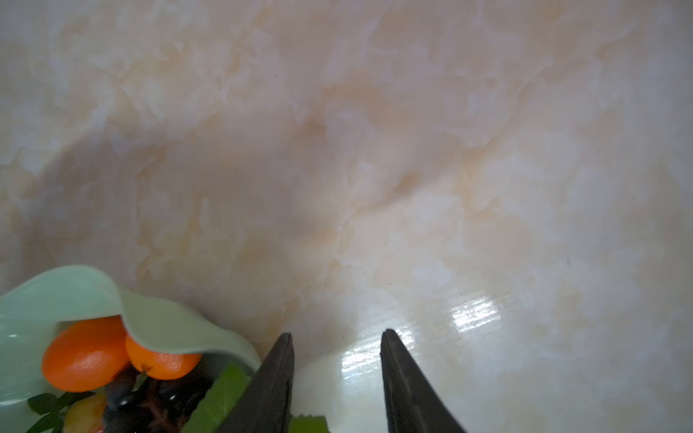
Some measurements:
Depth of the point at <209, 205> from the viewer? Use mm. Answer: 150 mm.
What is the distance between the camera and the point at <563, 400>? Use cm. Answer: I'd estimate 14.1 cm.
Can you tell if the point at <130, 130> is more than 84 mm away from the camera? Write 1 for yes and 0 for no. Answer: 1
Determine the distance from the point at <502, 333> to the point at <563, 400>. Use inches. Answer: About 2.1 in apart.
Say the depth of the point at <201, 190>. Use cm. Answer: I'd estimate 14.9 cm.
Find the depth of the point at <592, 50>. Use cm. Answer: I'd say 10.9 cm.
